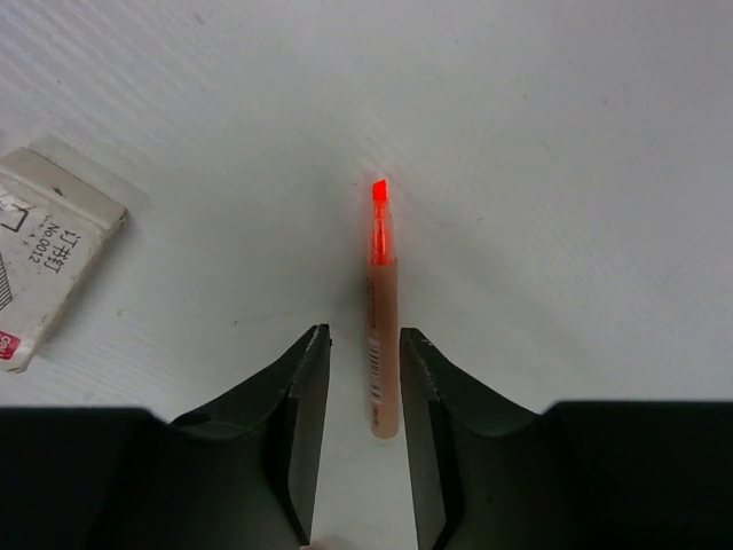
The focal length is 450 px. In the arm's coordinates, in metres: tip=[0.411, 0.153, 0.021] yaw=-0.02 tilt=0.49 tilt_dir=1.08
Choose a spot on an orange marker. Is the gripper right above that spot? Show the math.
Orange marker: at (384, 332)
Going straight down, the gripper lands at: (354, 315)
Offset right in the picture ≈ 0.010 m
Offset up in the picture ≈ -0.005 m
Picture right, in the arm's axes = (cos(yaw), sin(yaw)) = (cos(-0.02), sin(-0.02)) = (1.000, -0.020)
Picture up, in the arm's axes = (-sin(yaw), cos(yaw)) = (0.020, 1.000)
Move = offset right × picture right + offset up × picture up = 0.010 × (1.000, -0.020) + (-0.005) × (0.020, 1.000) = (0.010, -0.005) m
Goal = tip + move = (0.411, 0.153) + (0.010, -0.005) = (0.421, 0.148) m
Distance to move = √(0.010² + (-0.005)²) = 0.011 m
Lined up (within 0.02 m)? 0.011 < 0.02, so yes
